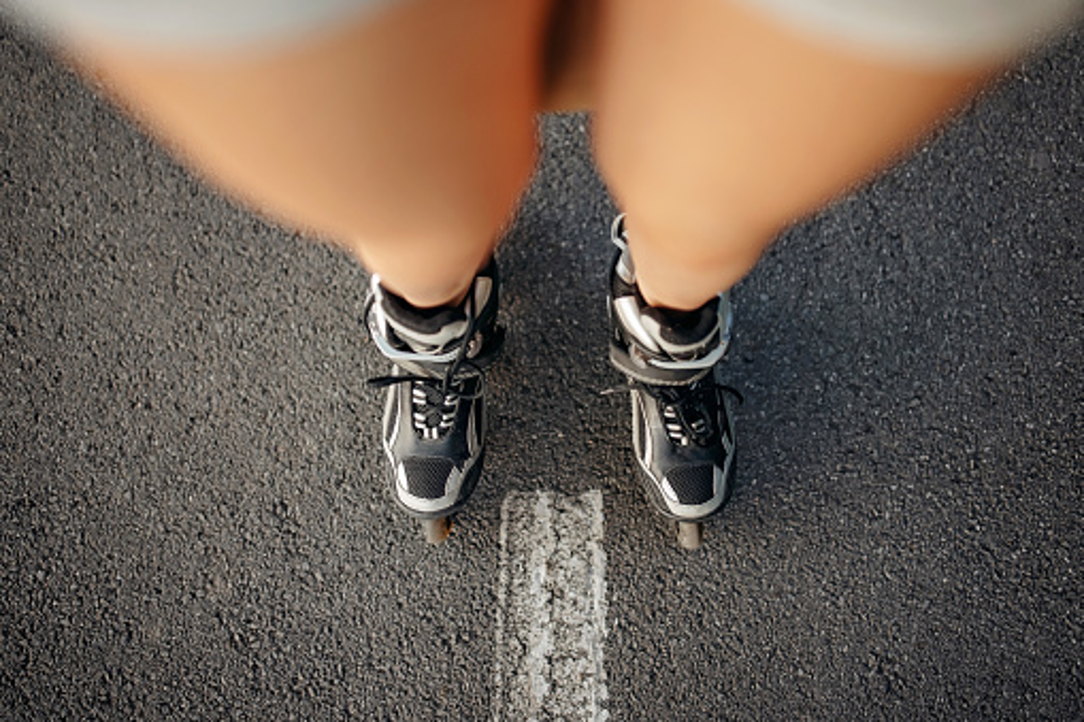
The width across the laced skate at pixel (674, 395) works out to 9.0 centimeters.
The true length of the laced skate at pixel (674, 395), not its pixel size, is 30.6 centimeters.
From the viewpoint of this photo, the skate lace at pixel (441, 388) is 85.9 centimeters away.
